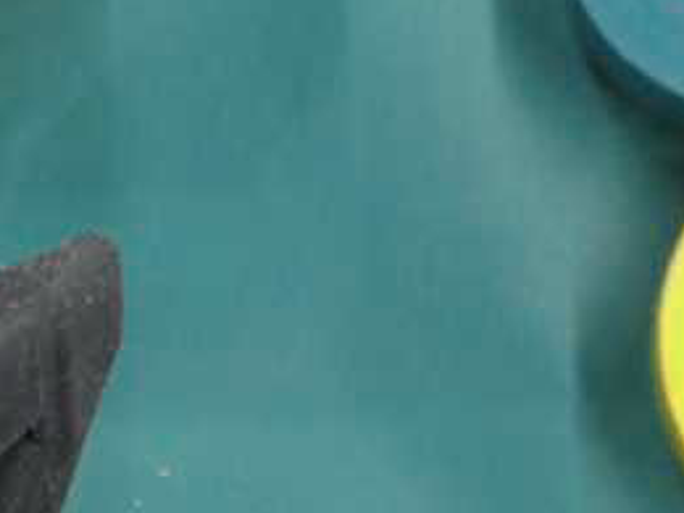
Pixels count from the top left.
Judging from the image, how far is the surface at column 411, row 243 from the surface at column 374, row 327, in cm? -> approximately 1.6 centimetres
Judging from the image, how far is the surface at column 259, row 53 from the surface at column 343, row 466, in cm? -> approximately 7.4 centimetres
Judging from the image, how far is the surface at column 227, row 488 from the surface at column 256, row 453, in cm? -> approximately 0.7 centimetres
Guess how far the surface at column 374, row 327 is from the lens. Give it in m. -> approximately 0.282 metres
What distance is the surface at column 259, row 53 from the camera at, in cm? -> approximately 29.4 centimetres
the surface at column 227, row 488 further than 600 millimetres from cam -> no
